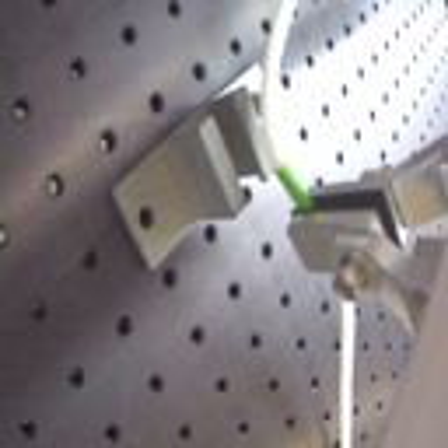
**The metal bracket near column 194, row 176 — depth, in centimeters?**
Around 14.2 cm.

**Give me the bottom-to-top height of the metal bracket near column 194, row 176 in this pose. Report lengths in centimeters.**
Around 2.9 cm.

